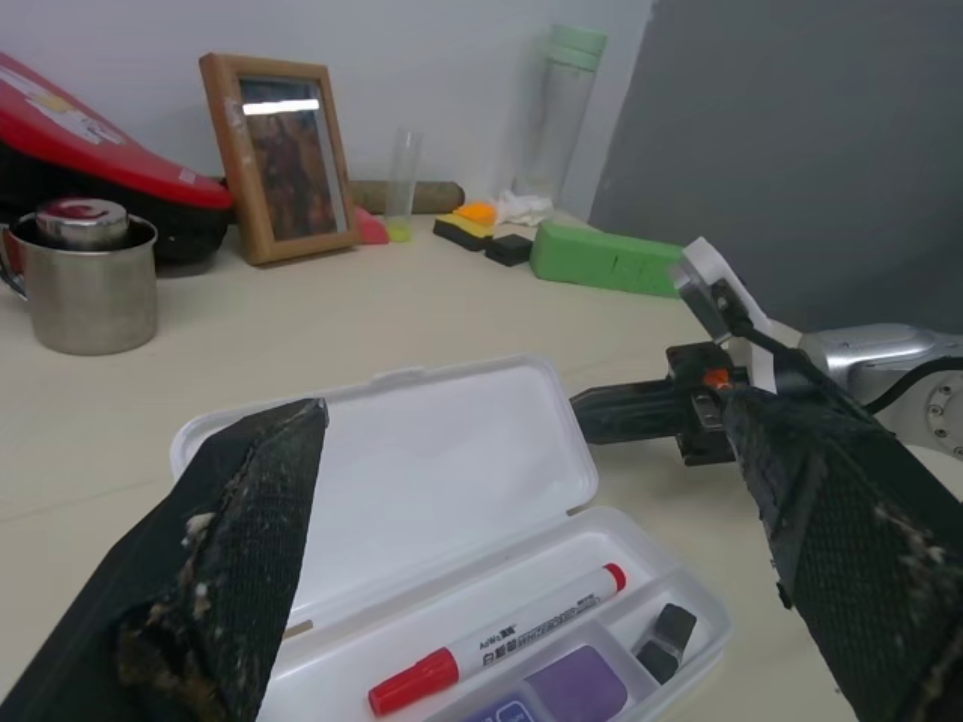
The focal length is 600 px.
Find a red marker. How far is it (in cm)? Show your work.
Position in the image: (449, 665)
Edge pixels: (490, 625), (506, 657)
Apparent size = sqrt((506 - 490)**2 + (657 - 625)**2) = 36 px
Real size ~ 1.4 cm
Distance from the camera = focal length * real size / apparent size = 600 * 1.4 / 36 = 23.3 cm
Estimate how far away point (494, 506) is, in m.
0.29
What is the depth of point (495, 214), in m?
0.83
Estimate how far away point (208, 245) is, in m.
0.49
